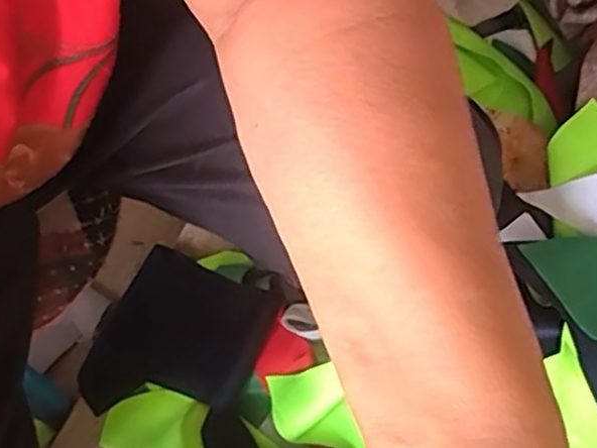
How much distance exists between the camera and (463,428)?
0.18 metres

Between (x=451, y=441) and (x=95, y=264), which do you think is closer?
(x=451, y=441)

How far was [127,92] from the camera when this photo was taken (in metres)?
0.37

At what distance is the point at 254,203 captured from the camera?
0.32 meters

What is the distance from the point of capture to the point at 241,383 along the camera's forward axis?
651mm

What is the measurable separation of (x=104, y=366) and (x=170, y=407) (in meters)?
0.08

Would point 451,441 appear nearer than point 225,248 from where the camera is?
Yes

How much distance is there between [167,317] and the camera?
0.69 meters

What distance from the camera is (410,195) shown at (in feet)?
0.69

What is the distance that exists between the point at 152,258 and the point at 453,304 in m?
0.55

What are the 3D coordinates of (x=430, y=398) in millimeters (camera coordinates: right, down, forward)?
(36, 47, 191)

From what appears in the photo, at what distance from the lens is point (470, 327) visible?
19.2 cm

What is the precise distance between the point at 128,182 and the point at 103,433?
36.5 centimetres

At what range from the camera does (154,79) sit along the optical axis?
1.143 ft

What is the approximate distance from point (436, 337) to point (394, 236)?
0.104 ft

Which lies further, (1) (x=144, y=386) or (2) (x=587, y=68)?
(1) (x=144, y=386)

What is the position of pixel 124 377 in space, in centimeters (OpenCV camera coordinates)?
(-17.2, 15.2, 67.8)

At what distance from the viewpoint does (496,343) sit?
0.19m

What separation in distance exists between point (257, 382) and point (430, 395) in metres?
0.48

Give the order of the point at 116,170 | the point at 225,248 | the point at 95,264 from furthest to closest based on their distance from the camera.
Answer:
the point at 225,248
the point at 95,264
the point at 116,170

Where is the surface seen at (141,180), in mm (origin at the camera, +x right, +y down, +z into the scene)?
(-86, -24, 377)

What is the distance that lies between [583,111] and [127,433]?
48.7 cm

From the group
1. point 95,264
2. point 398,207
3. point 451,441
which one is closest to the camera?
point 451,441
